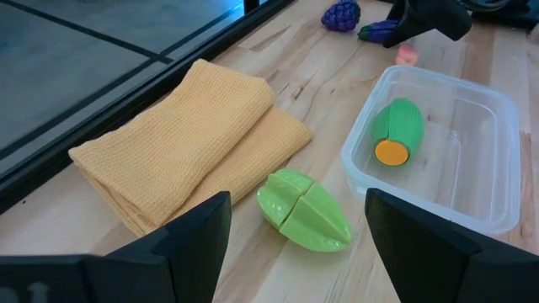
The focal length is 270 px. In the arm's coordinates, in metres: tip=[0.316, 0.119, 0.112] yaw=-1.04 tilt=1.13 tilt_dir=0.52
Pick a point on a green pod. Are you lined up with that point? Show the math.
Green pod: pixel (301, 210)
Where the gripper would land if lowered straight down: (283, 297)
Gap right in the image ≈ 0.014 m
Gap up in the image ≈ 0.049 m
Image right, in the arm's axes = (cos(yaw), sin(yaw)) = (cos(-1.04), sin(-1.04)) = (0.506, -0.862)
Image up, in the arm's axes = (-sin(yaw), cos(yaw)) = (0.862, 0.506)
Move = gap right · image right + gap up · image up = 0.014 · (0.506, -0.862) + 0.049 · (0.862, 0.506) = (0.049, 0.013) m
New position = tip + move = (0.316, 0.119) + (0.049, 0.013) = (0.365, 0.132) m
Distance to move = √(0.049² + 0.013²) = 0.051 m
Lined up (within 0.02 m)? 0.051 ≥ 0.02, so no
